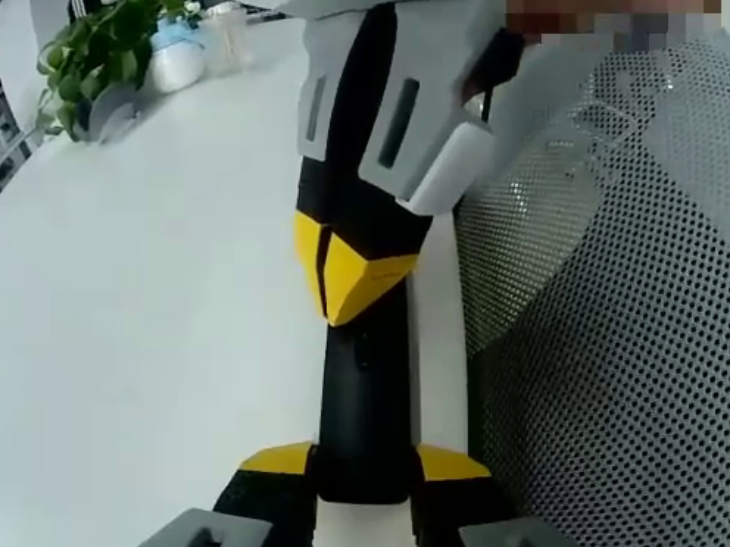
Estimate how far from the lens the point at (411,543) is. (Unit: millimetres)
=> 96 millimetres
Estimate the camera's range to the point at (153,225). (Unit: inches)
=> 8.3 inches
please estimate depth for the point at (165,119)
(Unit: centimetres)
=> 34.0 centimetres
